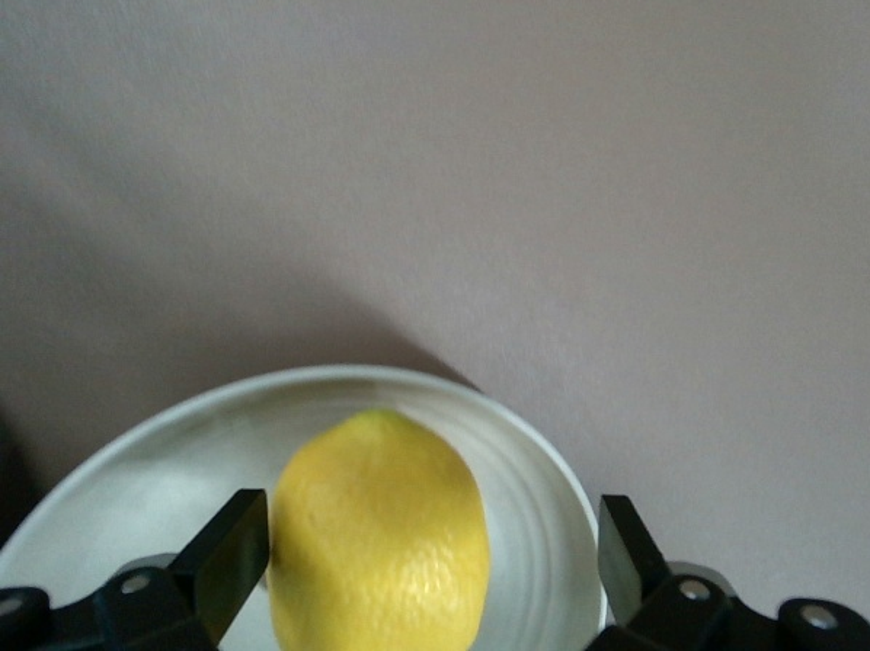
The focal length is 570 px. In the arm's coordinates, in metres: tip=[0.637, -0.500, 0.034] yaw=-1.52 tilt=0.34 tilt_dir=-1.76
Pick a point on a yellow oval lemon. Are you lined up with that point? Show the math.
Yellow oval lemon: at (380, 536)
Going straight down, the gripper lands at: (434, 521)
Error right in the image: about -0.019 m
Error up in the image: about 0.013 m (measured in the arm's xy plane; from this camera angle, the point appears below the landing spot)
Image right, in the arm's axes = (cos(yaw), sin(yaw)) = (cos(-1.52), sin(-1.52)) = (0.051, -0.999)
Image up, in the arm's axes = (-sin(yaw), cos(yaw)) = (0.999, 0.051)
Move = error right * image right + error up * image up = -0.019 * (0.051, -0.999) + 0.013 * (0.999, 0.051) = (0.012, 0.020) m
Goal = tip + move = (0.637, -0.500) + (0.012, 0.020) = (0.649, -0.480) m
Distance to move = sqrt(0.012^2 + 0.020^2) = 0.023 m
Lined up (within 0.02 m)? 0.023 >= 0.02, so no
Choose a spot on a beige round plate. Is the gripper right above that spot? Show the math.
Beige round plate: at (546, 536)
Going straight down, the gripper lands at: (434, 521)
Error right in the image: about 0.047 m
Error up in the image: about -0.027 m
Image right, in the arm's axes = (cos(yaw), sin(yaw)) = (cos(-1.52), sin(-1.52)) = (0.051, -0.999)
Image up, in the arm's axes = (-sin(yaw), cos(yaw)) = (0.999, 0.051)
Move = error right * image right + error up * image up = 0.047 * (0.051, -0.999) + (-0.027) * (0.999, 0.051) = (-0.025, -0.048) m
Goal = tip + move = (0.637, -0.500) + (-0.025, -0.048) = (0.612, -0.548) m
Distance to move = sqrt((-0.025)^2 + (-0.048)^2) = 0.054 m
Lined up (within 0.02 m)? 0.054 >= 0.02, so no
